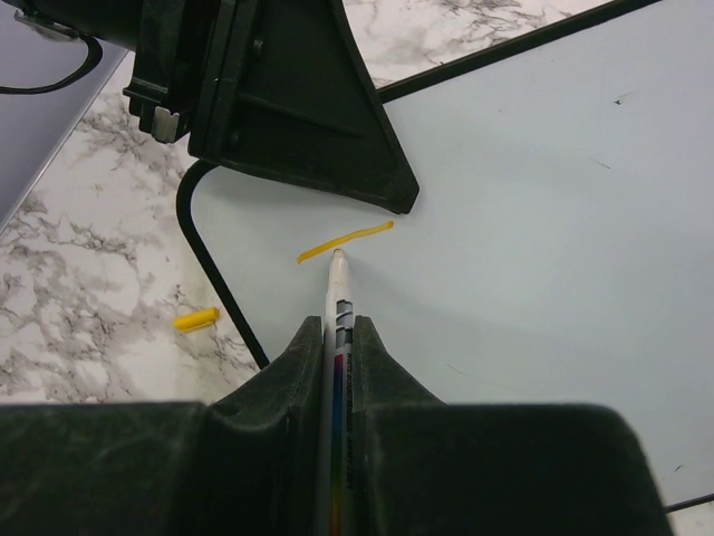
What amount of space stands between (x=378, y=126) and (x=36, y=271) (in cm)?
47.2

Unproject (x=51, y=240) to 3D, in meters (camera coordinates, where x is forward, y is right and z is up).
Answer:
(0.476, -0.339, 0.033)

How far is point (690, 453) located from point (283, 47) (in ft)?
1.057

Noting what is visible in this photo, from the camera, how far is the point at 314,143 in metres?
0.158

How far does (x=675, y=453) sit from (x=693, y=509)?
2.37 inches

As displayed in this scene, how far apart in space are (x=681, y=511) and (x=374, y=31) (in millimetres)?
507

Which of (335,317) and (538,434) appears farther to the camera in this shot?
(335,317)

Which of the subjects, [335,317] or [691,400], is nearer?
[335,317]

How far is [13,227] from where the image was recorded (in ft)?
1.622

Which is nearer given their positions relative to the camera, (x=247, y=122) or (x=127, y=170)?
(x=247, y=122)

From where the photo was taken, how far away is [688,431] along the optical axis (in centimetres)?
26.2

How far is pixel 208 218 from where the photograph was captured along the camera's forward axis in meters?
0.182

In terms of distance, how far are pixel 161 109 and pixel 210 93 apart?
0.016 m

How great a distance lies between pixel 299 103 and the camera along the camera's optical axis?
0.150 m

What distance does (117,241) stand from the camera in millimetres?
458

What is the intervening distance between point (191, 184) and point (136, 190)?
35.1cm

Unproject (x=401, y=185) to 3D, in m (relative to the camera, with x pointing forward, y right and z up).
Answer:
(0.174, 0.016, 0.033)

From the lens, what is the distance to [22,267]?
473 mm

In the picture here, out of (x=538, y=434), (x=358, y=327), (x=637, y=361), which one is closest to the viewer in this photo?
(x=538, y=434)

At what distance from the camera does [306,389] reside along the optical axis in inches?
3.46

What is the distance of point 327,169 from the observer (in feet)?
0.537

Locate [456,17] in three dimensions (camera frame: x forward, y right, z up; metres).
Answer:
(0.464, 0.104, 0.270)

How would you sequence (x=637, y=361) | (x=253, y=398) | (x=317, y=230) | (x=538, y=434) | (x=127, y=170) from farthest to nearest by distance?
(x=127, y=170) → (x=637, y=361) → (x=317, y=230) → (x=253, y=398) → (x=538, y=434)
